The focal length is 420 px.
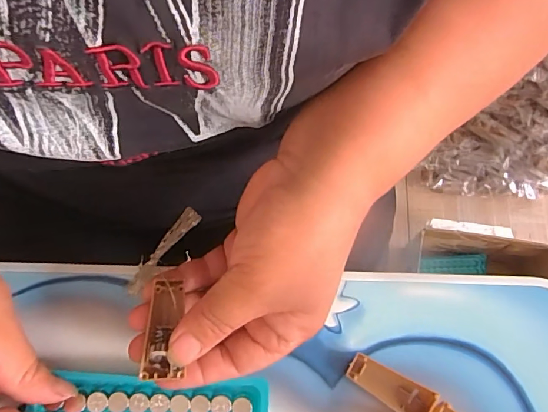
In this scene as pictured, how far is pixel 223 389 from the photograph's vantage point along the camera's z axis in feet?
0.766

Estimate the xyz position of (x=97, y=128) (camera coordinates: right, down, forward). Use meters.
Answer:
(-0.084, -0.036, 0.209)

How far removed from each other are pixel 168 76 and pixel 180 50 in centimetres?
1.5

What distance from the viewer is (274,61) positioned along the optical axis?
17.5 centimetres

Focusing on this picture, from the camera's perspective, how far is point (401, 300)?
253 mm

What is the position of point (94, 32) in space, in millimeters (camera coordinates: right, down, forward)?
(-64, -62, 161)

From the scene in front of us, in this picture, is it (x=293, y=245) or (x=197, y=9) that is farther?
(x=293, y=245)

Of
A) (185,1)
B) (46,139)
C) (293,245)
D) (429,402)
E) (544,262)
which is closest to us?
(185,1)

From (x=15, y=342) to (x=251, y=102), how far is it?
0.553 feet

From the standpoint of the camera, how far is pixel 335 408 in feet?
0.757

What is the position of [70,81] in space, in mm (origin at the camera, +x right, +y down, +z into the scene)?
(-81, -49, 179)

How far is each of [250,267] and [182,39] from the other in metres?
0.095

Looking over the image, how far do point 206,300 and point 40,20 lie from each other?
124 millimetres

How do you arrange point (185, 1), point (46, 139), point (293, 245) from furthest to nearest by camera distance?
point (46, 139), point (293, 245), point (185, 1)

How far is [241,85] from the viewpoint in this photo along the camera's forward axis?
185mm

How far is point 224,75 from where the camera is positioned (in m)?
0.179

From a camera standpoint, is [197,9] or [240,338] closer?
[197,9]

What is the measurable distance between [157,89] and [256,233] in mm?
74

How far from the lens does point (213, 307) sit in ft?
0.623

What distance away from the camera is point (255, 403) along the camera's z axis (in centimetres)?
22.5

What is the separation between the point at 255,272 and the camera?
0.599 feet

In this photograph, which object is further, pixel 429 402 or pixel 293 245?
pixel 429 402

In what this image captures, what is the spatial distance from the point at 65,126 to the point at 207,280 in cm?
10.3
